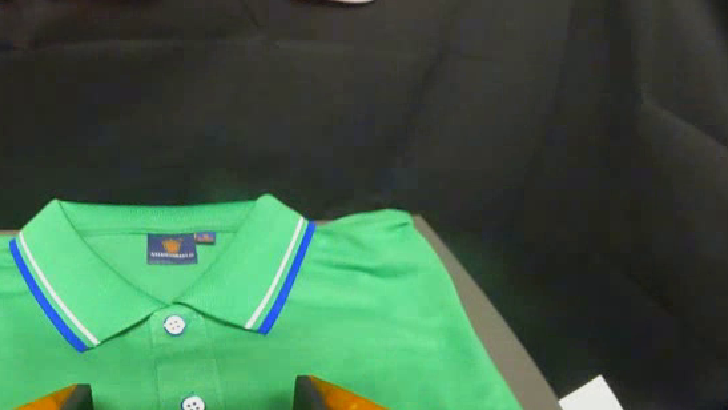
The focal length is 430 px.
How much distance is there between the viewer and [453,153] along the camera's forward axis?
0.820 m

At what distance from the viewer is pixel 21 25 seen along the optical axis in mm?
361

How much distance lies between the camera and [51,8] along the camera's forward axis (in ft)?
1.220

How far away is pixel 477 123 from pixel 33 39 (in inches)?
29.71

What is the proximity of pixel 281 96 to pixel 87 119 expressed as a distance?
285 millimetres

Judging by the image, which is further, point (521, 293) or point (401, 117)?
point (521, 293)

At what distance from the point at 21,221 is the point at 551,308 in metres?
1.113

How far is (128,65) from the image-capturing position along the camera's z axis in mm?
472

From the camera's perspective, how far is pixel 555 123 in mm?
866

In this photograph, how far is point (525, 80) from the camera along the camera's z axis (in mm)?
809

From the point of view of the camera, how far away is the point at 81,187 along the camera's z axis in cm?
52.4

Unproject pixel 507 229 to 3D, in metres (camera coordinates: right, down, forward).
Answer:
(0.366, 0.065, 1.021)

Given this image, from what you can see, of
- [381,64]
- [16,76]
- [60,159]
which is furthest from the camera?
[381,64]

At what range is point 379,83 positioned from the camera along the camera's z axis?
0.675 m

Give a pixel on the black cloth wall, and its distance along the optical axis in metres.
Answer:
(184,107), 0.546 metres

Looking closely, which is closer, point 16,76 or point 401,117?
point 16,76

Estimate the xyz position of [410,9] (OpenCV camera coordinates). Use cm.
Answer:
(10.3, -34.8, 62.5)

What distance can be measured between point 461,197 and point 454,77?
0.287 meters

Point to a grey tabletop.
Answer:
(518,376)
